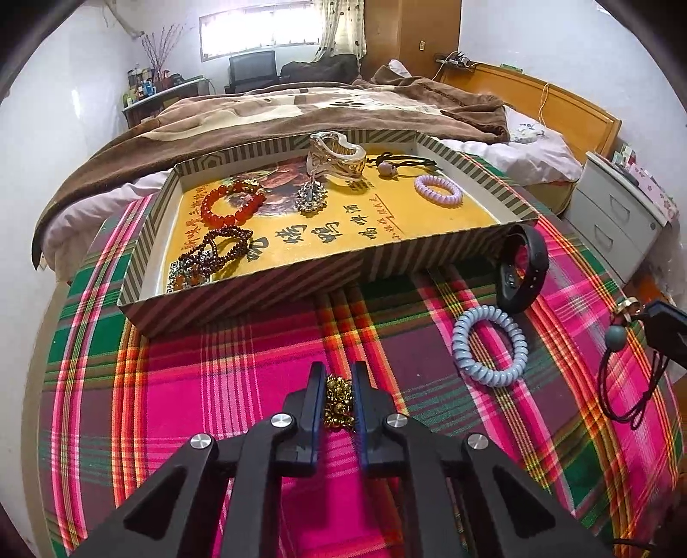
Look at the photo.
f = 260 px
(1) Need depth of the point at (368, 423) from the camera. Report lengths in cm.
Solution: 8
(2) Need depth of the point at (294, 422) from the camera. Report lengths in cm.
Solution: 8
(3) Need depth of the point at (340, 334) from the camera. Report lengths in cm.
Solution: 15
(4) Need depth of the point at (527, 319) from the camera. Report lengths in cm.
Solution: 15
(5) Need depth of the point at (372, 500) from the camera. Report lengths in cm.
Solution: 9
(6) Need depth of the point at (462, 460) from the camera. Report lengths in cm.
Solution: 6
